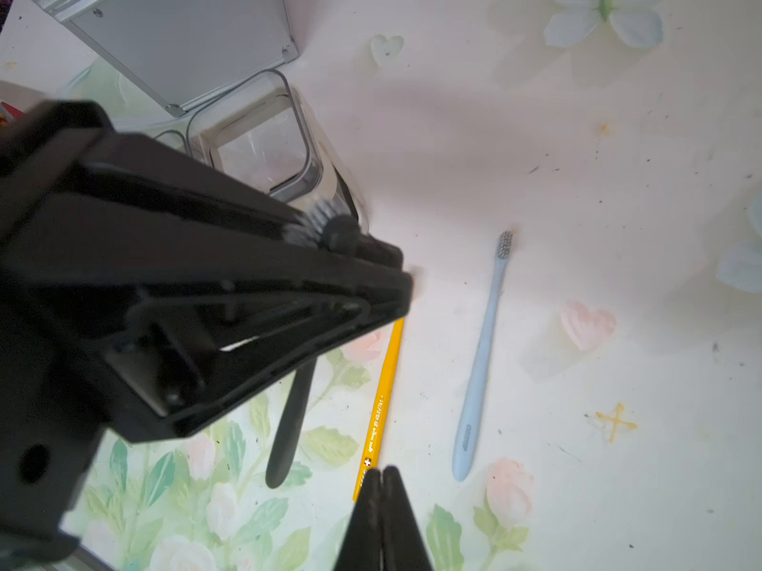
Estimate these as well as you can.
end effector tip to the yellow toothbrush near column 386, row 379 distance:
17.2 cm.
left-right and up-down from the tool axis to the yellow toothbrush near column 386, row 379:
Right 0.4 cm, down 8.8 cm.
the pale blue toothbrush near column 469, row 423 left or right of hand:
Right.
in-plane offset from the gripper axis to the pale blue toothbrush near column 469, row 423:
Right 6.9 cm, down 10.6 cm.
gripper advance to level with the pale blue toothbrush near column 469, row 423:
12.2 cm.
